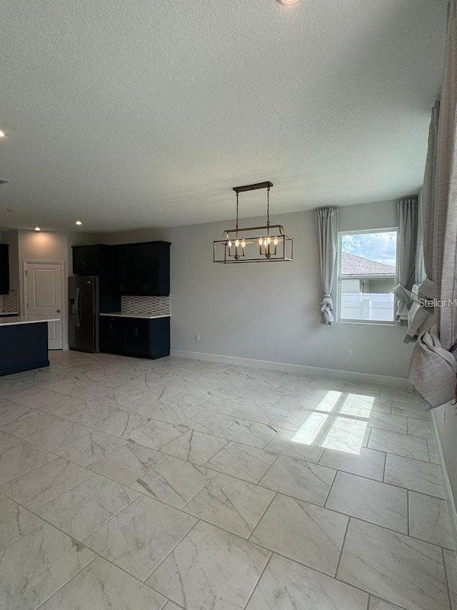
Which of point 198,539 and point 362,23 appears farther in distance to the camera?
point 198,539

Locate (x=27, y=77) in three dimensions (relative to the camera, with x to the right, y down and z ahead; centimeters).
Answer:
(-124, -141, 188)

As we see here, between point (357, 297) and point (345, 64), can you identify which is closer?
point (345, 64)

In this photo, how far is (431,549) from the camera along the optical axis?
5.76 ft

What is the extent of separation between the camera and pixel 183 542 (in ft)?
5.90

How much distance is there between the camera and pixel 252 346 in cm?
581

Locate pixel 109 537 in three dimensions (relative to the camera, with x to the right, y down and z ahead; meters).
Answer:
(-0.70, 1.37, 1.82)

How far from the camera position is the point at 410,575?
160cm

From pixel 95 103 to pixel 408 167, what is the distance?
10.3 ft

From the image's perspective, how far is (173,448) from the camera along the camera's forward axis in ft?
9.28

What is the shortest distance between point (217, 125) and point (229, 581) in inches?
117

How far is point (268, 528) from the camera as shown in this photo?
1.91 m

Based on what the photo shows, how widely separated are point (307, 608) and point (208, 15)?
2824 millimetres

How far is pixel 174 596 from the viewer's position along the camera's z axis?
4.84 ft

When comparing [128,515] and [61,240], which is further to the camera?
[61,240]

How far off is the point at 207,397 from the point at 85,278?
179 inches

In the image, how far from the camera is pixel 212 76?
6.16 feet

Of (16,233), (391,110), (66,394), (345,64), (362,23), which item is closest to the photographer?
(362,23)

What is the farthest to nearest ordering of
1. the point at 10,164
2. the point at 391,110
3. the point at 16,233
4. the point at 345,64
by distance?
the point at 16,233 > the point at 10,164 > the point at 391,110 > the point at 345,64

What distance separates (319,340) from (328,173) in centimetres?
272

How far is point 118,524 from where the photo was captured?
6.31 ft

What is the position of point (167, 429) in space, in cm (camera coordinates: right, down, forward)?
(-64, 130, 323)

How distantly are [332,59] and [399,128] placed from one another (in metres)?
1.13
